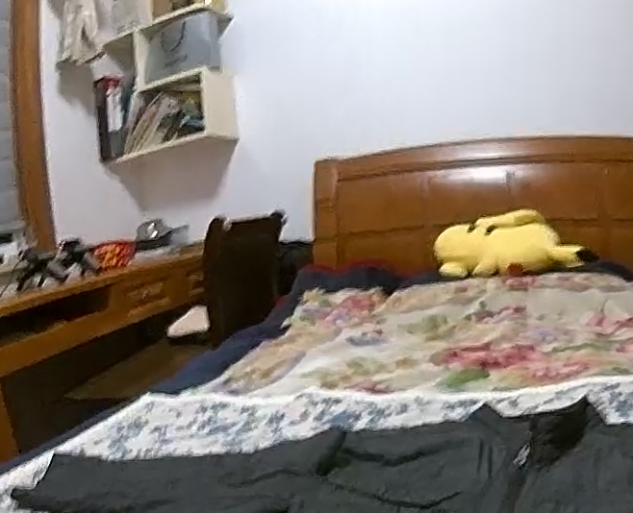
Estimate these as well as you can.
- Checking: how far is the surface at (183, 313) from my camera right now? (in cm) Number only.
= 209
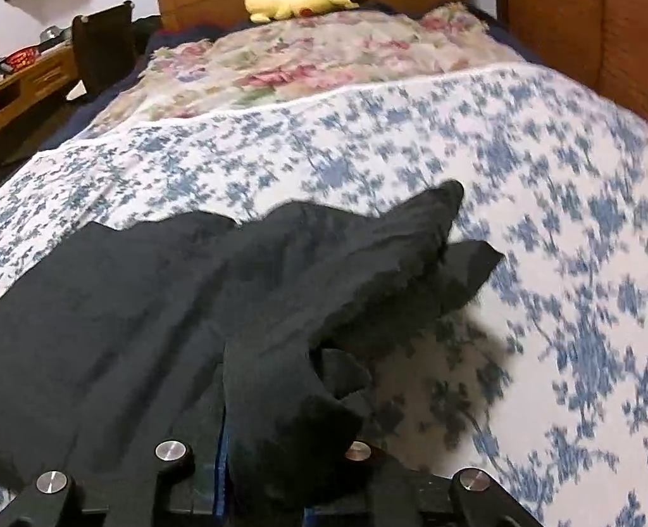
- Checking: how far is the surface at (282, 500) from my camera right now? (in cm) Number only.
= 7
